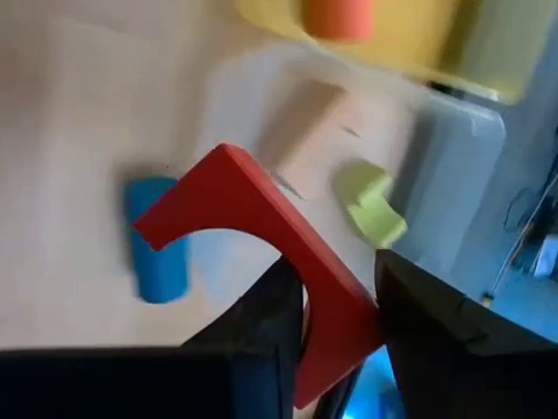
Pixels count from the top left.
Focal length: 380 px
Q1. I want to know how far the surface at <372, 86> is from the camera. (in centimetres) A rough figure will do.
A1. 22 centimetres, roughly.

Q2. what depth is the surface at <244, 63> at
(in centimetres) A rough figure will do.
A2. The surface at <244, 63> sits about 20 centimetres away.

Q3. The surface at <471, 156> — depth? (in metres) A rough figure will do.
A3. About 0.25 metres from the camera.

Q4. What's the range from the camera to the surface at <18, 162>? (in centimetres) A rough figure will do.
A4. 17 centimetres or so.

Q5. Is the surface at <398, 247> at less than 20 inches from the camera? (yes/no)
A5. yes

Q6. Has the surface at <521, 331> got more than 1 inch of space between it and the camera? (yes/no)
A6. yes

